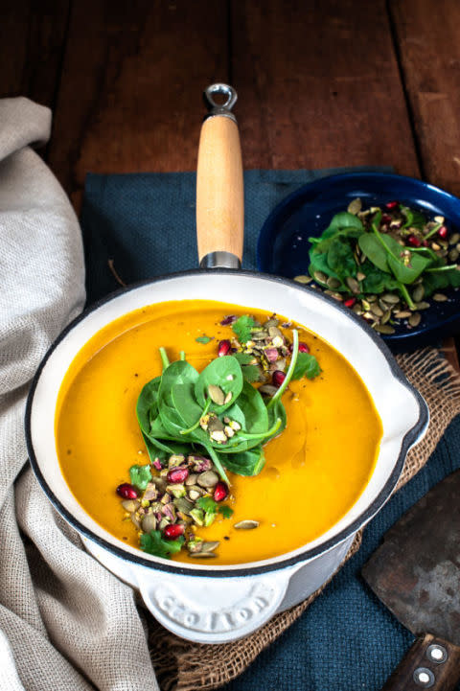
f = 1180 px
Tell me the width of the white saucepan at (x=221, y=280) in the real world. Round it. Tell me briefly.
Somewhere near 20cm.
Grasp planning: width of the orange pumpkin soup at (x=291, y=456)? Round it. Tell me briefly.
Somewhere near 17cm.
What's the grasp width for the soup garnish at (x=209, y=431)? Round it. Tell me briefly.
Roughly 7cm.
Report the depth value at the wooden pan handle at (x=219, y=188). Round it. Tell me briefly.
Estimated at 66cm.
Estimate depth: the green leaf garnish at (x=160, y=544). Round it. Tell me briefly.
58cm, roughly.
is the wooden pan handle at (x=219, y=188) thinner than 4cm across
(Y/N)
Y.
